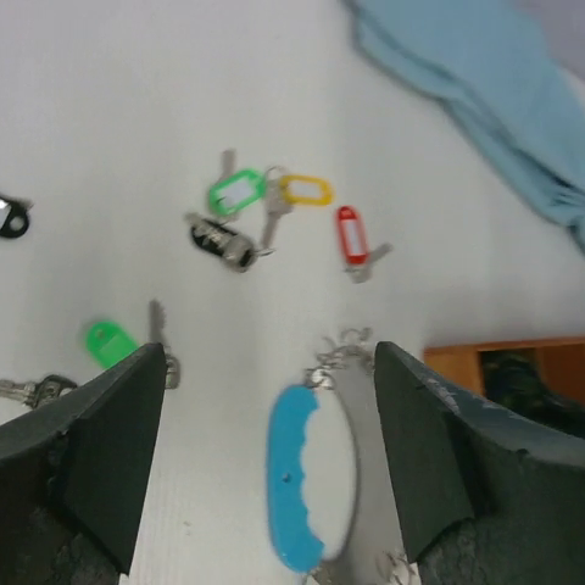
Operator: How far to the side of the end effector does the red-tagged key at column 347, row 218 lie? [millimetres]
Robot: Right 61 mm
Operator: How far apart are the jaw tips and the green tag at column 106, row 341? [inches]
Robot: Approx. 5.8 in
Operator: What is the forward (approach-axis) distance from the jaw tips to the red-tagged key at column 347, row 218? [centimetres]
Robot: Approx. 20.5 cm
